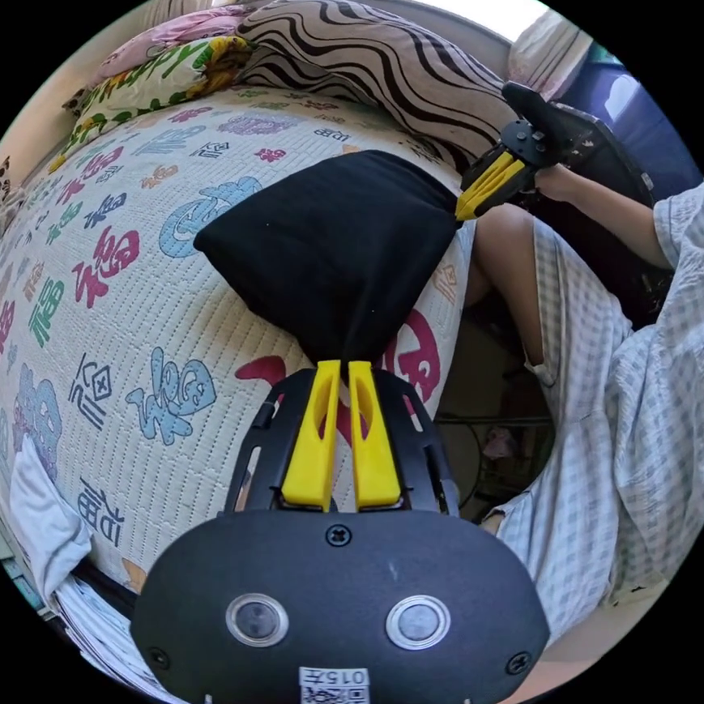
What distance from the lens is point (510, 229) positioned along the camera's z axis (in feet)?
1.084

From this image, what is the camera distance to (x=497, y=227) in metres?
0.354

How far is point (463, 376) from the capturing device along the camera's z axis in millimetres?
918

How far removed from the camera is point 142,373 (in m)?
0.164

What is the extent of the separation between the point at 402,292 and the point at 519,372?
0.994m

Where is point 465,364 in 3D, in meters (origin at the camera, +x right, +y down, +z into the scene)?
(0.505, 0.056, 0.936)

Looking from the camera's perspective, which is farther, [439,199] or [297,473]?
[439,199]

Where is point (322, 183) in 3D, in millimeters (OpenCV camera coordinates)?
(-31, -187, 210)

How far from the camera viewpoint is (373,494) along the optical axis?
0.197ft

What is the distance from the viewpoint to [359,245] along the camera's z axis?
7.83 inches

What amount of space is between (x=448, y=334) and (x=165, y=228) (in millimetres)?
393

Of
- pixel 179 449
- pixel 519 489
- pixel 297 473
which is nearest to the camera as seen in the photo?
pixel 297 473

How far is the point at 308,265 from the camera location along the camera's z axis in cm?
18.2

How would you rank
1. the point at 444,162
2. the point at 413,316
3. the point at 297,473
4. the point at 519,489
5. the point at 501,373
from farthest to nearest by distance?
the point at 501,373
the point at 519,489
the point at 444,162
the point at 413,316
the point at 297,473

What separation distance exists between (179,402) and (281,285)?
14.3cm

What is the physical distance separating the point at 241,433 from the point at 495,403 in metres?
1.085

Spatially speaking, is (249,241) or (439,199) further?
(439,199)

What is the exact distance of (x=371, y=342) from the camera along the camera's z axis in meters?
0.195

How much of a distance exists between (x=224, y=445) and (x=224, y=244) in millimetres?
173

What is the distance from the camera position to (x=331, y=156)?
12.57 inches

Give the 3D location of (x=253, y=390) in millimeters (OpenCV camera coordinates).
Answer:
(-90, 34, 192)

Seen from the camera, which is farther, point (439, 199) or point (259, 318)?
point (439, 199)

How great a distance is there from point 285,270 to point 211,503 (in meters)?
0.215
